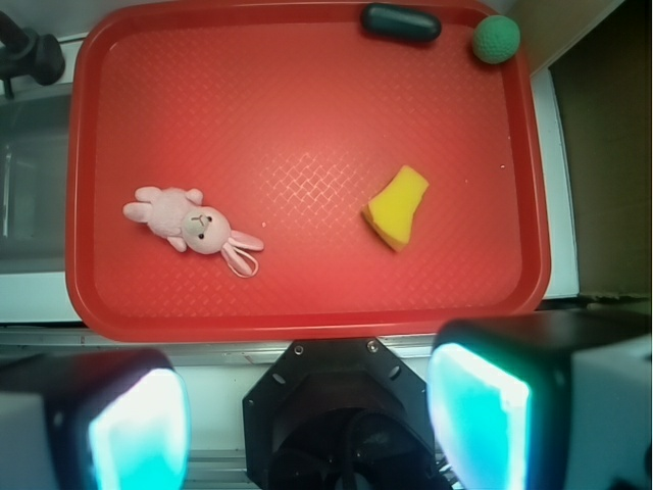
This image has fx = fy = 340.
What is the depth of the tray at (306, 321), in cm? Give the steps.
Real span: about 40.1 cm
Opposite edges: (69, 170), (541, 170)
Span in the image = 541 - 69 = 472 px
Distance from the camera = focal length * real span / span in the image = 340 * 40.1 / 472 = 28.9 cm
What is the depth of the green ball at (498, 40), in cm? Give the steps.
Real span: about 4.2 cm
Opposite edges: (472, 40), (520, 40)
Span in the image = 520 - 472 = 48 px
Distance from the camera = focal length * real span / span in the image = 340 * 4.2 / 48 = 29.8 cm
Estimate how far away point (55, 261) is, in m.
0.291
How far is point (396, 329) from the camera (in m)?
0.270
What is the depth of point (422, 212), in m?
0.288
